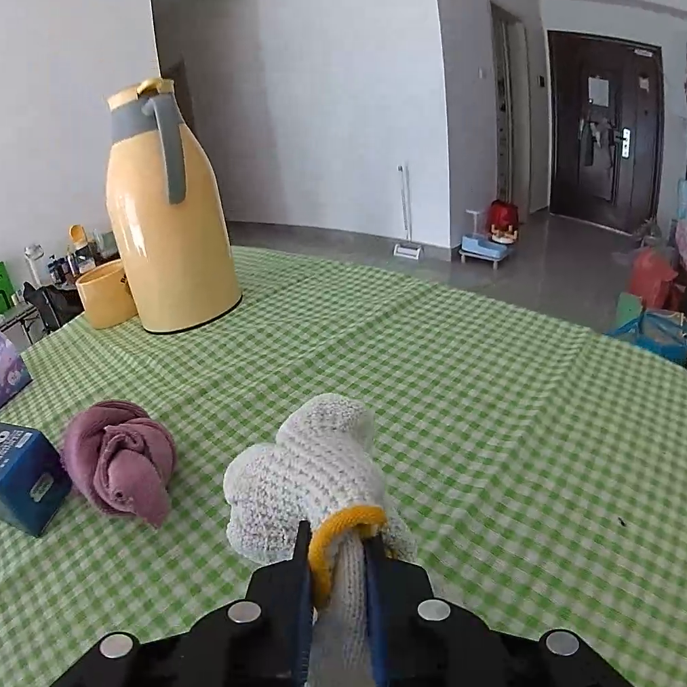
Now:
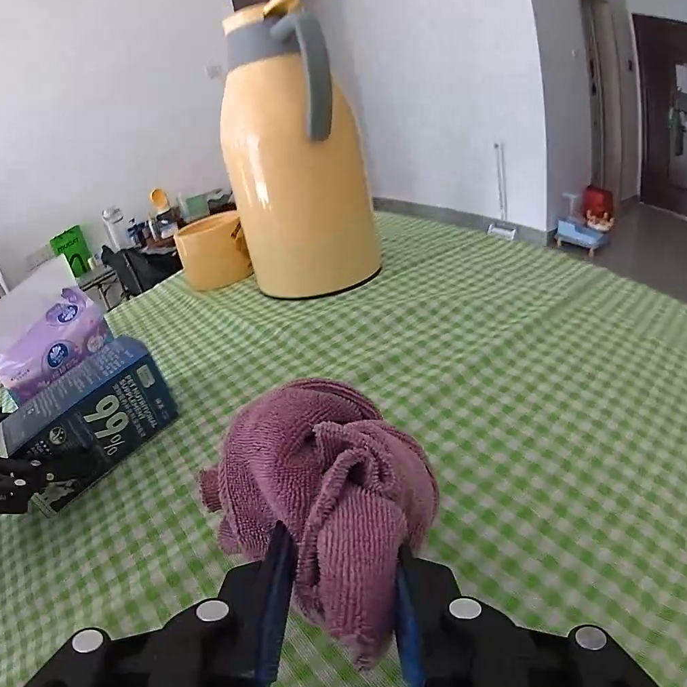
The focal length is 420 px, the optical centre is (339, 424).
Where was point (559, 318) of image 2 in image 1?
[375, 330]
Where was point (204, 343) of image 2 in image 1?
[96, 373]
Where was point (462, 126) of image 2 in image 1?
[368, 151]
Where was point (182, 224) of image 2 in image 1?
[95, 262]
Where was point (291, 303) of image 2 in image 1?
[164, 336]
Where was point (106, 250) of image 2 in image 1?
[27, 287]
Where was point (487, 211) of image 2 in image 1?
[392, 233]
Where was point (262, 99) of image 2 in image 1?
[136, 167]
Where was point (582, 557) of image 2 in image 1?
hidden
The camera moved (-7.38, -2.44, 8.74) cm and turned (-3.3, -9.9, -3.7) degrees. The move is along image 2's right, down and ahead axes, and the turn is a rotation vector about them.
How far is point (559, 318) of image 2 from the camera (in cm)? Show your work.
Match in image 1: (375, 330)
Lens distortion: too large to triangulate
Depth by eye ≈ 32.1 cm
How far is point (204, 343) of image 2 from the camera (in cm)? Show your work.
Match in image 1: (96, 373)
Lens distortion: too large to triangulate
Depth by eye ≈ 38.6 cm
